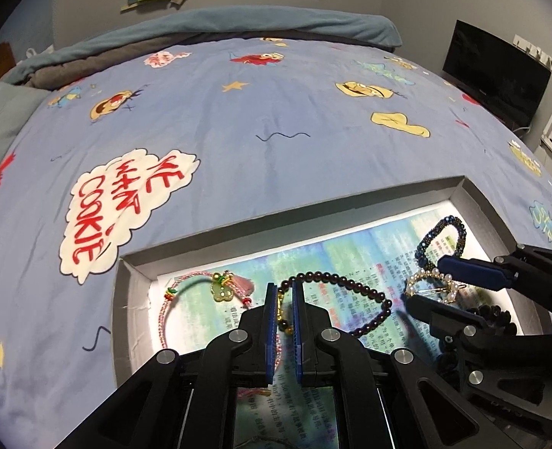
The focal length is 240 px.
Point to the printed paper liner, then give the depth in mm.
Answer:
(326, 254), 159 mm

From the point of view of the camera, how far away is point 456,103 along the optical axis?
0.44m

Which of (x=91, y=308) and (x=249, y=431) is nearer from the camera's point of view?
(x=249, y=431)

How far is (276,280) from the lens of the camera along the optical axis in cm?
14.7

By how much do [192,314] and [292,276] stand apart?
0.07 m

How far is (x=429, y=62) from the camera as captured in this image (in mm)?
1163

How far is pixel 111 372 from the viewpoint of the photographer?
10.0 centimetres

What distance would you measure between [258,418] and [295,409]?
21 mm

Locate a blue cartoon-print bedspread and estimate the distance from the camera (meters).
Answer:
[249, 132], 0.251 meters

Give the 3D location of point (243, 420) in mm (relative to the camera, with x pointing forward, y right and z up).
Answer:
(96, -20, -107)

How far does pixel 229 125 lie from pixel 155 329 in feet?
0.76

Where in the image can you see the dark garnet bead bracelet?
[349, 285]

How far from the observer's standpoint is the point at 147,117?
281 millimetres

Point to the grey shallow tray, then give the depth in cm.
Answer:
(326, 205), 14.6 cm

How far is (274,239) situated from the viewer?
0.502 ft

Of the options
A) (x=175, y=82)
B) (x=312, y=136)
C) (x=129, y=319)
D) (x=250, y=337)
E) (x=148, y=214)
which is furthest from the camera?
(x=175, y=82)

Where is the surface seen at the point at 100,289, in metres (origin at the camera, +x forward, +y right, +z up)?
(0.132, -0.129, -0.046)

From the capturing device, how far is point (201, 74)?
0.40 meters

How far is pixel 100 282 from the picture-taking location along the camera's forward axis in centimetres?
13.6

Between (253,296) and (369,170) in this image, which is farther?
(369,170)

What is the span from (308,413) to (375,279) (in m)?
0.10
